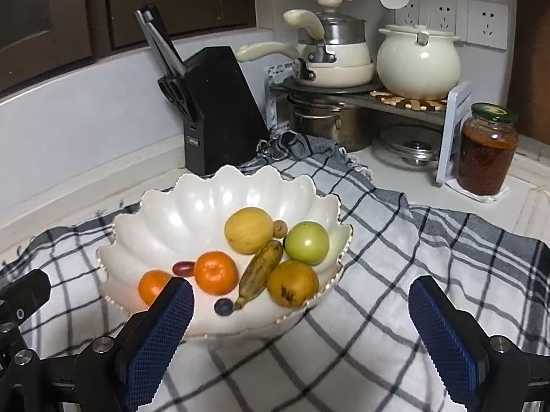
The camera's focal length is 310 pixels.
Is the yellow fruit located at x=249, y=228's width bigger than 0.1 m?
no

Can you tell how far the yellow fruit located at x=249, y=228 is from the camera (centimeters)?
35.9 cm

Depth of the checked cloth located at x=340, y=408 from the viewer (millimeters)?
219 mm

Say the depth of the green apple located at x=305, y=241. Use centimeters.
32.6 cm

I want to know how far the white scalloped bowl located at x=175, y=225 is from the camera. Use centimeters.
40.9 cm

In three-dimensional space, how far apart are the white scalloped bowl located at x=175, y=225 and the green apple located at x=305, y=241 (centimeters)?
19.7 cm

